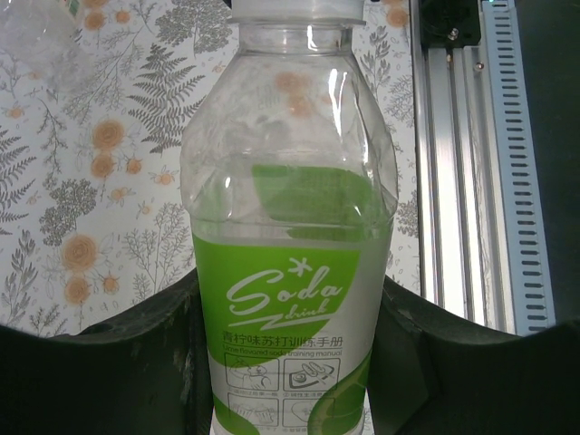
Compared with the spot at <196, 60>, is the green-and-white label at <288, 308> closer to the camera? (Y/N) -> Y.
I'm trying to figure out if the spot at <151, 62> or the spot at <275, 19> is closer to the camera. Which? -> The spot at <275, 19>.
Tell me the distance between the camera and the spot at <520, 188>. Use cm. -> 39.2cm.
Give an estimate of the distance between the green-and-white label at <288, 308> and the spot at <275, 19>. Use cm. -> 6.8cm.
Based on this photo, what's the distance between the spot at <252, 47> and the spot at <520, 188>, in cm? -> 40.8cm.
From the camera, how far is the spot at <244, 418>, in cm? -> 10.2cm.
